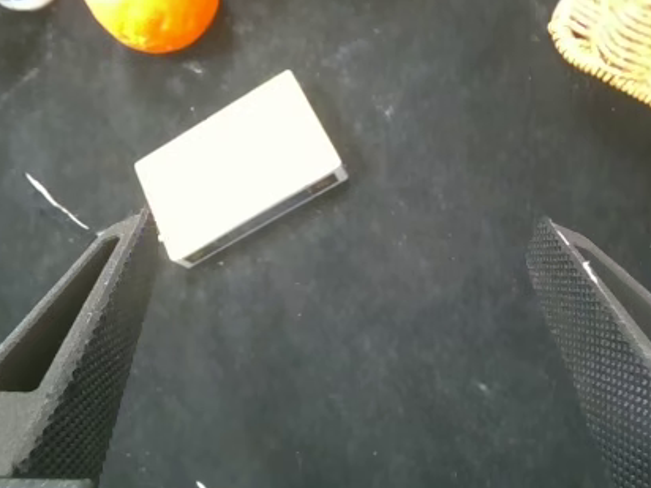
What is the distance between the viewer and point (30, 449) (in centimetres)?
6.9

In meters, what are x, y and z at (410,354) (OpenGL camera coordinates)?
(0.037, -0.050, -0.230)

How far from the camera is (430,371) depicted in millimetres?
226

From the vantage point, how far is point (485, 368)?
22.1 cm

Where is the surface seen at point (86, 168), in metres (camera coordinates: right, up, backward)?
(-0.144, 0.046, -0.303)

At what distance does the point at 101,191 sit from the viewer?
0.296m

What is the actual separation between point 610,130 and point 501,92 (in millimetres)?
51

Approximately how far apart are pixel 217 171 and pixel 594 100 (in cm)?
18.1

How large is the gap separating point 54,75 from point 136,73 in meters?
0.064

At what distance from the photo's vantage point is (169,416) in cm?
25.0

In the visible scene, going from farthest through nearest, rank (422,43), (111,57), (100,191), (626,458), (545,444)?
(111,57) → (100,191) → (422,43) → (545,444) → (626,458)

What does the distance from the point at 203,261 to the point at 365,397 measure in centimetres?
10.9

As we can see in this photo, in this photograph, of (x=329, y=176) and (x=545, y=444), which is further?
(x=329, y=176)

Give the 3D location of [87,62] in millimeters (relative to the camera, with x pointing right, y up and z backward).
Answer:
(-153, 117, -326)

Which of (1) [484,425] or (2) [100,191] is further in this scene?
(2) [100,191]

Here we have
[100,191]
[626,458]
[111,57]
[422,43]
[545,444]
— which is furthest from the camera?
[111,57]

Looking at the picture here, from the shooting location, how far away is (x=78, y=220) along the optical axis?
0.294m

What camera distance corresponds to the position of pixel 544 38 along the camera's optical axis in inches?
9.93

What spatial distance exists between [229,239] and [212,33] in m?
0.133

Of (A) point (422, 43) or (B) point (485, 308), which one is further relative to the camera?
(A) point (422, 43)

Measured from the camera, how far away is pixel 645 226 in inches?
8.63

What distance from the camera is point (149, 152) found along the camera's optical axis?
294mm

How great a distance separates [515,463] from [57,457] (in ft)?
0.611
